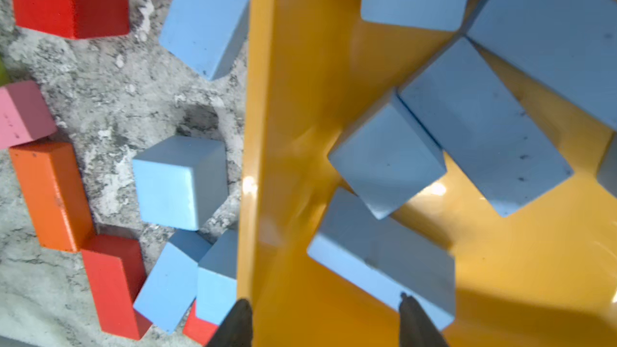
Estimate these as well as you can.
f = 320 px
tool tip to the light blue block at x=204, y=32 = 11 cm
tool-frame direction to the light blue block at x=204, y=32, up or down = up
